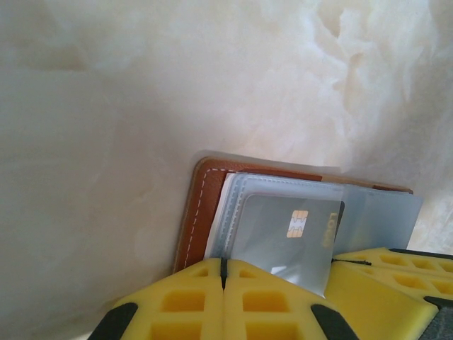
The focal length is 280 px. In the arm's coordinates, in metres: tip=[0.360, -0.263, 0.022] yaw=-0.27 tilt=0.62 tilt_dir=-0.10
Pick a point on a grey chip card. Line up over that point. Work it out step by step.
Grey chip card: at (283, 236)
Spot straight below the gripper: (211, 262)
Gap right in the picture ≈ 0.028 m
Gap up in the picture ≈ 0.006 m
Picture right, in the arm's axes = (cos(yaw), sin(yaw)) = (cos(-0.27), sin(-0.27)) = (0.964, -0.267)
Picture up, in the arm's axes = (-sin(yaw), cos(yaw)) = (0.267, 0.964)
Move = gap right × picture right + gap up × picture up = 0.028 × (0.964, -0.267) + 0.006 × (0.267, 0.964) = (0.029, -0.002) m
New position = tip + move = (0.360, -0.263) + (0.029, -0.002) = (0.389, -0.265) m
Distance to move = √(0.029² + (-0.002)²) = 0.029 m
Lined up before moving (within 0.02 m)? 0.029 ≥ 0.02, so no
